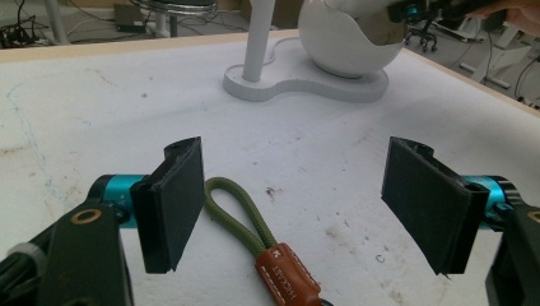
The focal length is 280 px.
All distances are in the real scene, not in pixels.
**Question:** Length of the straight line joining the point at (121, 158) and the point at (126, 13)? Answer in a sentence.
**Answer:** The distance from the point at (121, 158) to the point at (126, 13) is 206 centimeters.

**Question:** distance from camera to the olive-loop keychain located at (255, 235)? Answer in a sentence.
**Answer:** The olive-loop keychain located at (255, 235) has a depth from the camera of 17 centimeters.

**Question:** What is the depth value of the point at (38, 139)? Answer in a sentence.
**Answer:** In camera coordinates, the point at (38, 139) has a depth of 19 centimeters.

**Question:** Quick one: depth of the point at (524, 96)? Answer in a sentence.
**Answer:** The z-distance from the camera to the point at (524, 96) is 254 centimeters.

